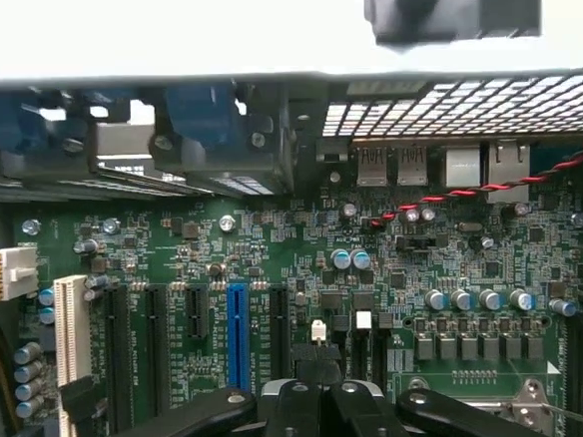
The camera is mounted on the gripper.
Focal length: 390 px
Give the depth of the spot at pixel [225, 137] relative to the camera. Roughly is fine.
Estimated at 3 inches.

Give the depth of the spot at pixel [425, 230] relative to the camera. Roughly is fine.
Estimated at 7 inches.

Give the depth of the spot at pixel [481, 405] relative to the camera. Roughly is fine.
Estimated at 7 inches.

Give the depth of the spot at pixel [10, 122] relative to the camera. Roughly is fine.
Estimated at 3 inches.

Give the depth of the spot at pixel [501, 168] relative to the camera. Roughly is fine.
Estimated at 6 inches.

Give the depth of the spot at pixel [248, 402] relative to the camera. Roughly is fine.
Estimated at 4 inches.

